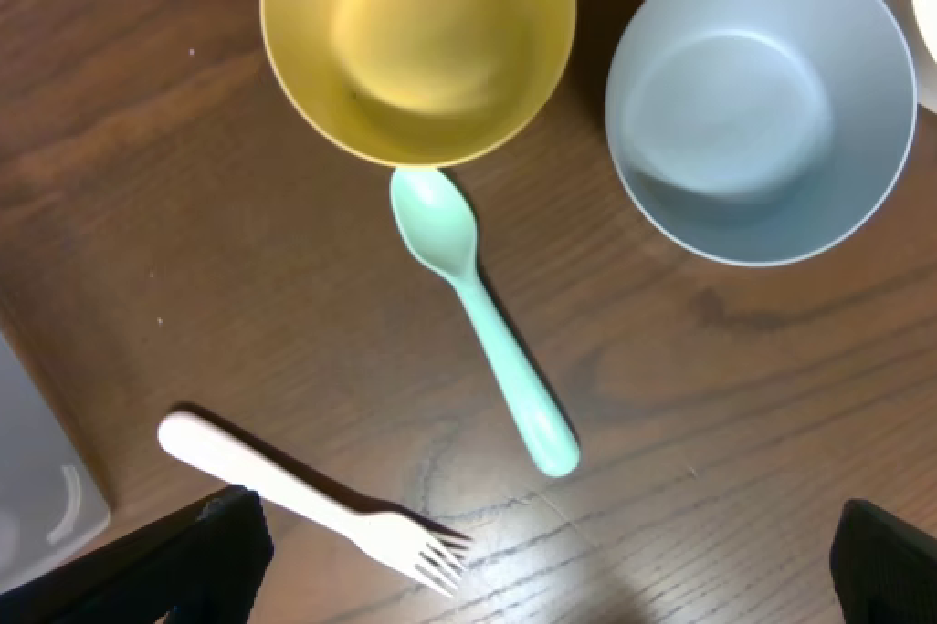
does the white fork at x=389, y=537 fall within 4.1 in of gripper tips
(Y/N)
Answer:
N
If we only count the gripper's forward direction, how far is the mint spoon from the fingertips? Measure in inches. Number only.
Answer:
8
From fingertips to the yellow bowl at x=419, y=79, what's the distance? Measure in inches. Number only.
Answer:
9
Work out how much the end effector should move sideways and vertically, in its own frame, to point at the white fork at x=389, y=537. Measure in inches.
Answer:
3 to the left; 6 down
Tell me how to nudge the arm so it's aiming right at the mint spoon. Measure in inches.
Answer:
2 to the left; 0 up
